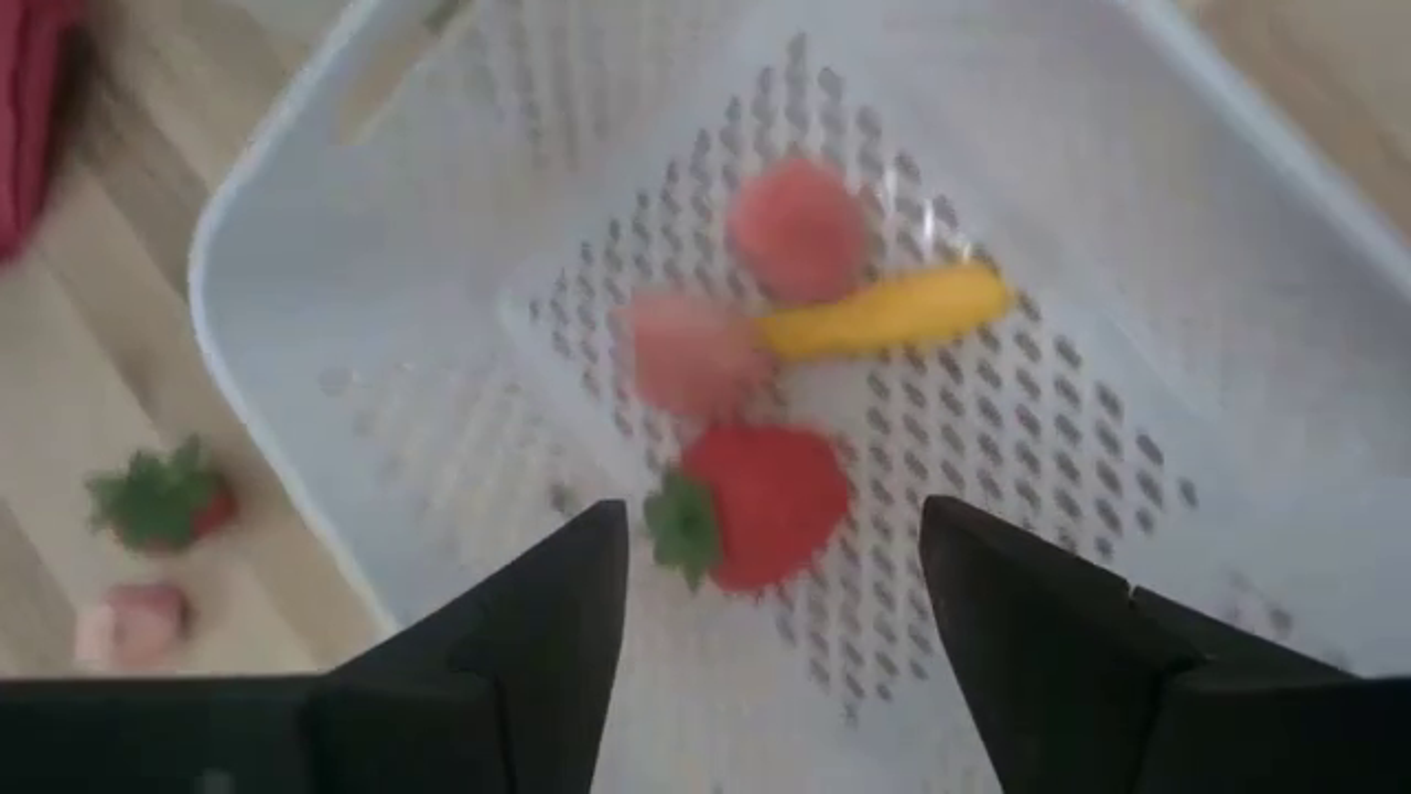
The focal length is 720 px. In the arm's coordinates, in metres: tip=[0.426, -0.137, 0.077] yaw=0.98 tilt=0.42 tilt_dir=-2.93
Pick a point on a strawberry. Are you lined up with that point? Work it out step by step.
Strawberry: at (755, 503)
Where the gripper would land: (832, 465)
Error right in the image ≈ -0.015 m
Error up in the image ≈ -0.008 m
Image right, in the arm's axes = (cos(yaw), sin(yaw)) = (cos(0.98), sin(0.98)) = (0.557, 0.830)
Image up, in the arm's axes = (-sin(yaw), cos(yaw)) = (-0.830, 0.557)
Move = error right * image right + error up * image up = -0.015 * (0.557, 0.830) + (-0.008) * (-0.830, 0.557) = (-0.002, -0.017) m
Target = tip + move = (0.426, -0.137) + (-0.002, -0.017) = (0.424, -0.154) m
Length of the move = sqrt((-0.002)^2 + (-0.017)^2) = 0.017 m
Lined up (within 0.02 m)? 0.017 < 0.02, so yes
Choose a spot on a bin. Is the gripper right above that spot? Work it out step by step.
Bin: at (331, 201)
Where the gripper would land: (832, 465)
Error right in the image ≈ -0.094 m
Error up in the image ≈ 0.056 m
Image right, in the arm's axes = (cos(yaw), sin(yaw)) = (cos(0.98), sin(0.98)) = (0.557, 0.830)
Image up, in the arm's axes = (-sin(yaw), cos(yaw)) = (-0.830, 0.557)
Move = error right * image right + error up * image up = -0.094 * (0.557, 0.830) + 0.056 * (-0.830, 0.557) = (-0.099, -0.047) m
Target = tip + move = (0.426, -0.137) + (-0.099, -0.047) = (0.327, -0.184) m
Length of the move = sqrt((-0.099)^2 + (-0.047)^2) = 0.110 m
Lined up (within 0.02 m)? 0.110 >= 0.02, so no
